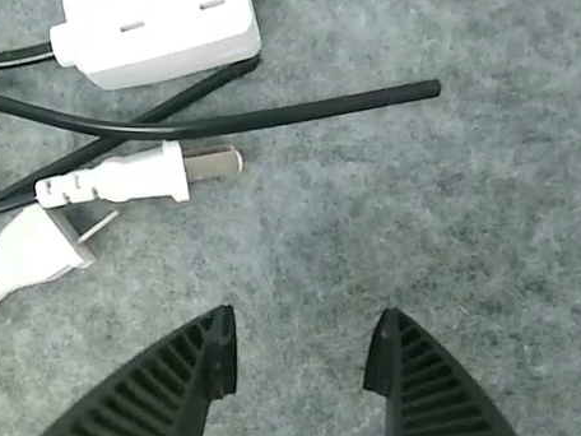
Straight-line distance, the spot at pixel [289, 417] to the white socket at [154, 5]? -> 11.6 cm.
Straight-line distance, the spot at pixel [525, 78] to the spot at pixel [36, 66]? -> 14.1 cm.
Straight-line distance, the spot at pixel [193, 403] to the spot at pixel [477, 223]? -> 9.9 cm.
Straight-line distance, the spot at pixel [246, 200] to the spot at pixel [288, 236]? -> 1.6 cm.
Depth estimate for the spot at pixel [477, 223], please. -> 16.5 cm.
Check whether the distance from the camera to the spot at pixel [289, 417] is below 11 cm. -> Nope.
